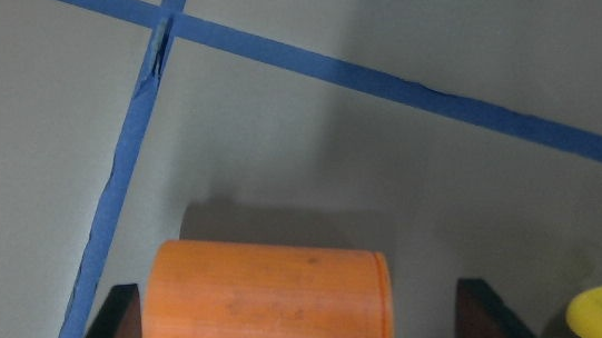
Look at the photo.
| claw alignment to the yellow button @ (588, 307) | 0.101 m to the right and 0.012 m down. |
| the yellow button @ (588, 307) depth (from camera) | 0.174 m. |
